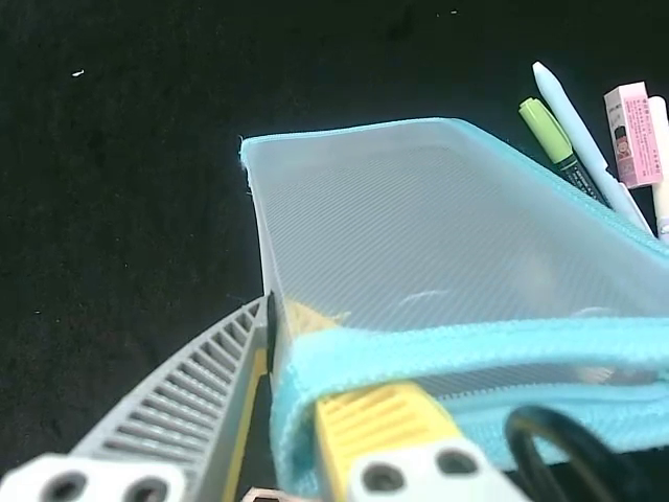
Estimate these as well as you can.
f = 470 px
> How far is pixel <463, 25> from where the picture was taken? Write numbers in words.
Twenty-eight centimetres.
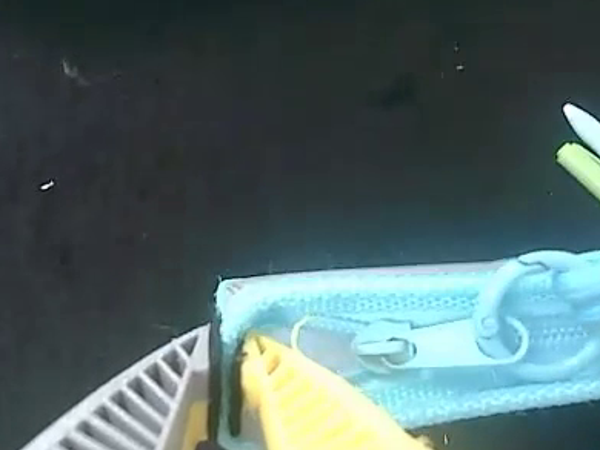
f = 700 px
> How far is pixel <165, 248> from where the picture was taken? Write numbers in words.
Thirty-four centimetres.
